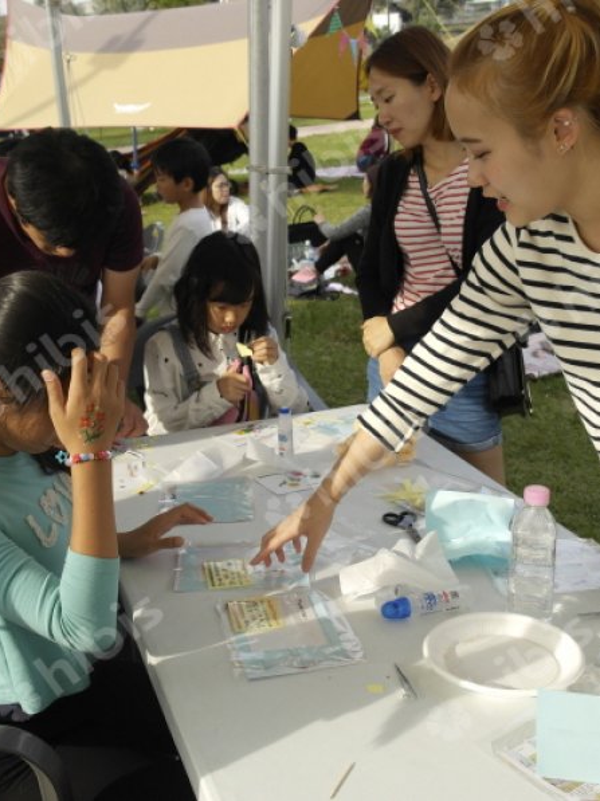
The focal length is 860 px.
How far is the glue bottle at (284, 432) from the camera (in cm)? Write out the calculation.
Edge pixels: (284, 407), (286, 457)
Real size across the line of sight ≈ 12.2 cm
Size in the image = √((286 - 284)² + (457 - 407)²) = 50 px
Distance from the camera = focal length × real size / size in the image = 860 × 12.2 / 50 = 209.8 cm
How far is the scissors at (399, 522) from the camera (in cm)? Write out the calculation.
Edge pixels: (382, 514), (421, 536)
Real size across the line of sight ≈ 9.0 cm
Size in the image = √((421 - 382)² + (536 - 514)²) = 45 px
Distance from the camera = focal length × real size / size in the image = 860 × 9.0 / 45 = 172.0 cm
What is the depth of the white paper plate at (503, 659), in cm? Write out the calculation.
Edge pixels: (422, 651), (583, 652)
Real size across the line of sight ≈ 23.7 cm
Size in the image = √((583 - 422)² + (652 - 651)²) = 161 px
Distance from the camera = focal length × real size / size in the image = 860 × 23.7 / 161 = 126.6 cm
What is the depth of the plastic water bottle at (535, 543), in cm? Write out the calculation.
Edge pixels: (535, 485), (530, 616)
Real size across the line of sight ≈ 21.8 cm
Size in the image = √((535 - 530)² + (616 - 485)²) = 131 px
Distance from the camera = focal length × real size / size in the image = 860 × 21.8 / 131 = 143.1 cm
